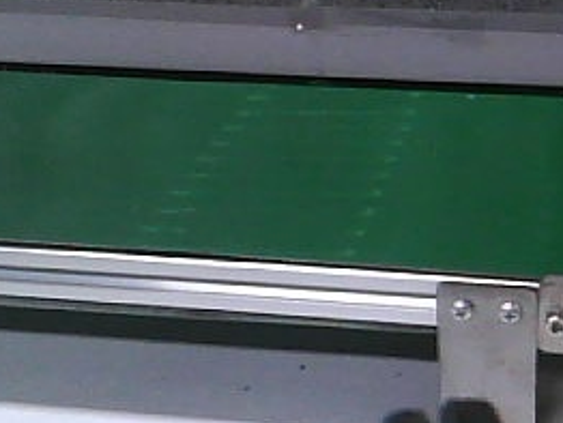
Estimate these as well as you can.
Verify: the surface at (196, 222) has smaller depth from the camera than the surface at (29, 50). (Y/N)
Y.

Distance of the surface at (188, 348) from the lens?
43.9cm.

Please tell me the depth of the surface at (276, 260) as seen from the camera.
35.7cm.

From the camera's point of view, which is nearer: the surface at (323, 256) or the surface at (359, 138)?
The surface at (323, 256).

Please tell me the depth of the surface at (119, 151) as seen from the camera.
44.5cm.

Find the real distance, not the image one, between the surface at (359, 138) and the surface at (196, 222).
8.7cm.

